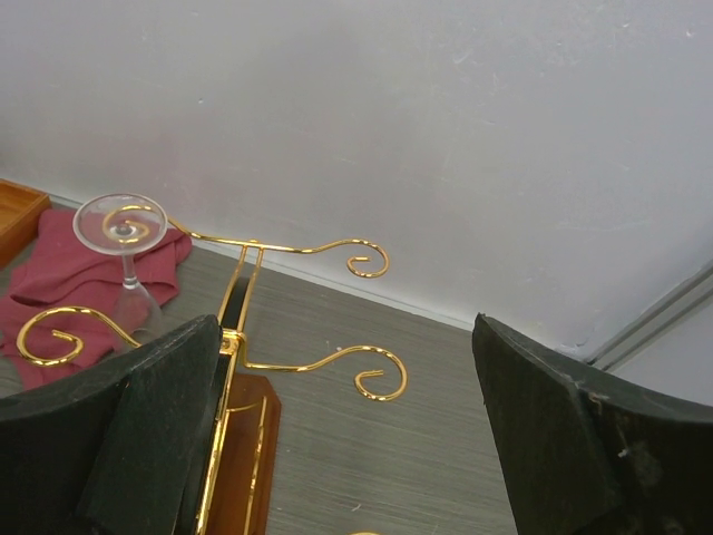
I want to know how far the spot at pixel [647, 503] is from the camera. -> ~65 mm.
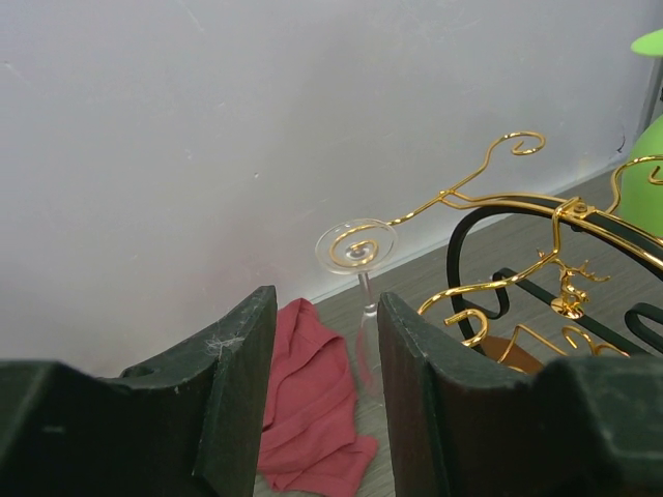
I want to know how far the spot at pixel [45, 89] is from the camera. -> ~416 mm.
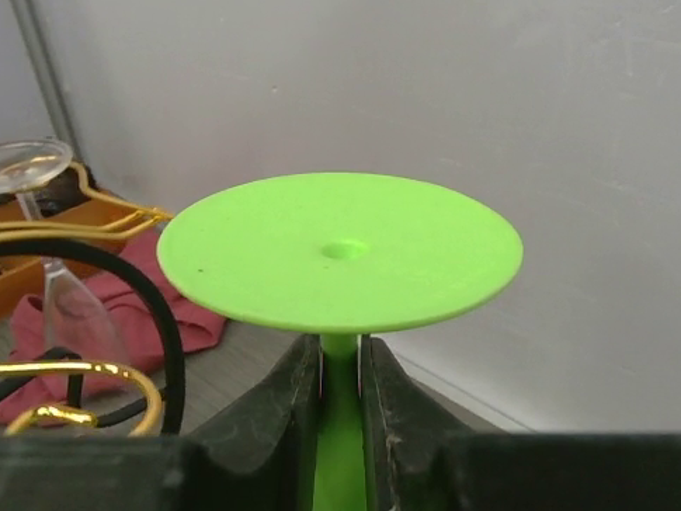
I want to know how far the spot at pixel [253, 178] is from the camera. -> ~621 mm.
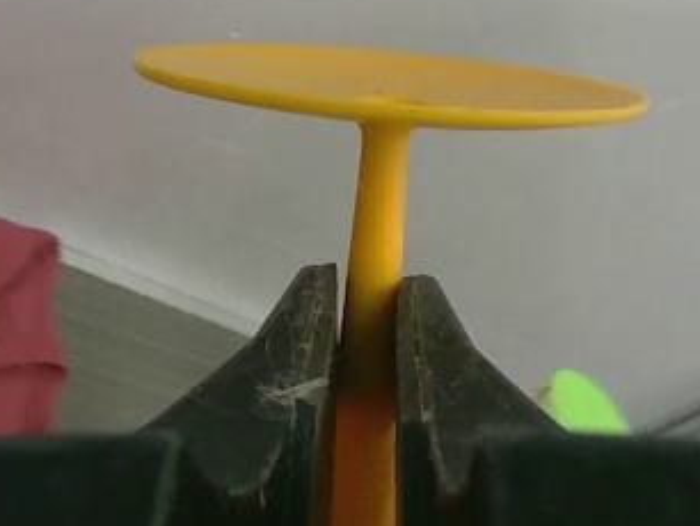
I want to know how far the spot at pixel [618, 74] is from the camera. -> ~615 mm.
